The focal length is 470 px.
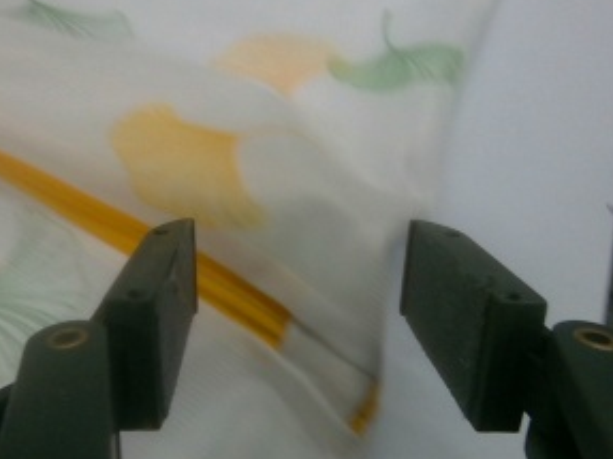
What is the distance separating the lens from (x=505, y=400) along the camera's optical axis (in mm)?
76

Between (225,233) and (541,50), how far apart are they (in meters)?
0.191

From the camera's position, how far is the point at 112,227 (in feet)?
0.428

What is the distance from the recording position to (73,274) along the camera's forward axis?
119mm

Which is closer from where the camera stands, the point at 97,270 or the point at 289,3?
the point at 97,270

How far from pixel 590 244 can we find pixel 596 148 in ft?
0.172

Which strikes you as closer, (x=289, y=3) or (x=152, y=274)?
(x=152, y=274)

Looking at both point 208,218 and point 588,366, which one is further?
point 208,218

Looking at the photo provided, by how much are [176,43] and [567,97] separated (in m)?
0.176

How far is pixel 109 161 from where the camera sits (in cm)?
13.7

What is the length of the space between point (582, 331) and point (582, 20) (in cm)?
24.9

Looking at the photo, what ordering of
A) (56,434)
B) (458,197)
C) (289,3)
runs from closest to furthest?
(56,434)
(458,197)
(289,3)

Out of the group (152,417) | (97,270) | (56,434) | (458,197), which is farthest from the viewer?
(458,197)

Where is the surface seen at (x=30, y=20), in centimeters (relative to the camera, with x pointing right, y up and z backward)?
(-10.4, 7.9, -16.2)

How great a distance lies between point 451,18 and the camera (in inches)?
8.90

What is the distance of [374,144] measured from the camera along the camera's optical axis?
175 millimetres

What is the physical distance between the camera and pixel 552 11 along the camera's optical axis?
0.255 m

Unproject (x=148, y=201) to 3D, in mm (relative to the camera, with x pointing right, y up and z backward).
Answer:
(-48, 8, -136)

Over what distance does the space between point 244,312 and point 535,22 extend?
21.9 centimetres

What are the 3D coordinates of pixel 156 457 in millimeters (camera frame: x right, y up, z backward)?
(-32, -48, -96)

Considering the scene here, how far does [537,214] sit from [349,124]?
0.257ft

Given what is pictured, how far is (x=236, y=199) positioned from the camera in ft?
0.454

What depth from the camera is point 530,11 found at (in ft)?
0.817
